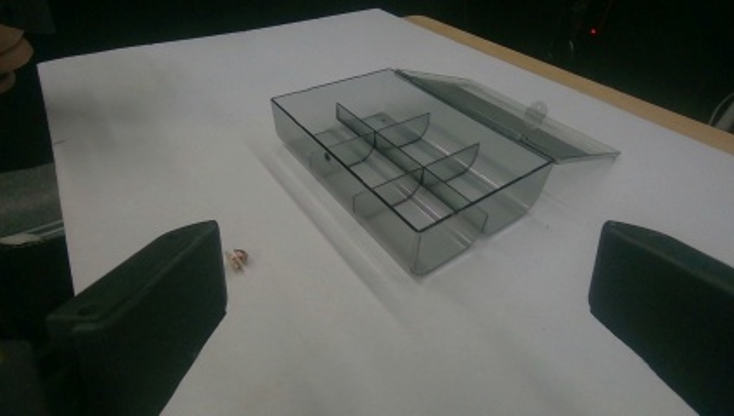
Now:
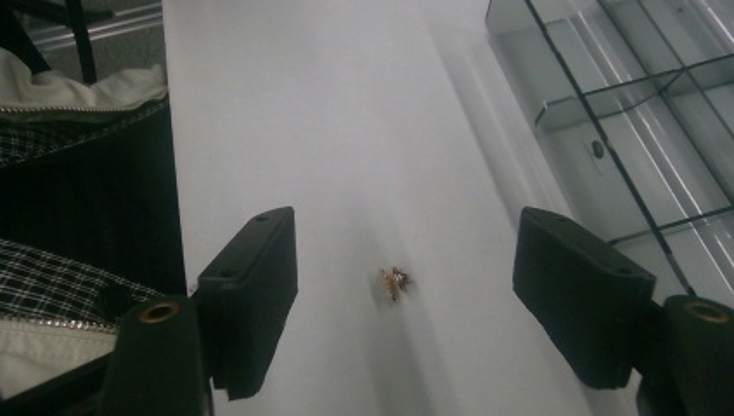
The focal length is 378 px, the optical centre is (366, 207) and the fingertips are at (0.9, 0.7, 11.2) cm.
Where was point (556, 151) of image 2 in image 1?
[331, 185]
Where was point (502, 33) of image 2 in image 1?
[291, 141]
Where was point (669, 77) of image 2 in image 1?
[370, 136]
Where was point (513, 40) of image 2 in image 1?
[297, 143]
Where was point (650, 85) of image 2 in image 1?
[365, 142]
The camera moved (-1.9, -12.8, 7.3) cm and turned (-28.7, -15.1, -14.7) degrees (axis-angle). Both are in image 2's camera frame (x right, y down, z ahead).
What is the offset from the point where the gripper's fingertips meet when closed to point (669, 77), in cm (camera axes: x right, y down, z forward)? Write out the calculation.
Match in image 1: (370, 136)
Lens distortion: small
With the camera's turn undone = (370, 136) rotated by (28.7, 15.1, 14.7) degrees = (544, -92)
Disparity in y = -92 - 77 = -169 px
Pixels from centre = -92 - 207 = -299 px
Depth = (focal length × move down - pixels from centre × move ahead) / disparity = (378 × (-12.8) - (-299) × 7.3) / (-169) = (-4838.4 - (-2182.7)) / (-169) = -2655.7 / (-169) = 15.7 cm
Right of the camera ≈ 12.7 cm
Down from the camera ≈ -5.5 cm
Offset = (right, down, depth) - fingertips = (12.7, -5.5, 15.7) - (0.9, 0.7, 11.2) = (11.8, -6.2, 4.5) cm
Between the fingers? no
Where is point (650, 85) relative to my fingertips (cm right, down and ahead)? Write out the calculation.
Match in image 1: (365, 142)
Lens distortion: small
With the camera's turn undone = (365, 142) rotated by (28.7, 15.1, 14.7) degrees = (534, -83)
Disparity in y = -83 - 85 = -168 px
Pixels from centre = -83 - 207 = -290 px
Depth = (focal length × move down - pixels from centre × move ahead) / disparity = (378 × (-12.8) - (-290) × 7.3) / (-168) = (-4838.4 - (-2117)) / (-168) = -2721.4 / (-168) = 16.2 cm
Right of the camera = (x - centre x) × depth / focal length = (650 - 366) × 16.2 / 378 = 12.2 cm
Down from the camera = (y - centre y) × depth / focal length = (85 - 207) × 16.2 / 378 = -5.2 cm
Offset = (right, down, depth) - fingertips = (12.2, -5.2, 16.2) - (0.9, 0.7, 11.2) = (11.3, -5.9, 5.0) cm
Between the fingers? no
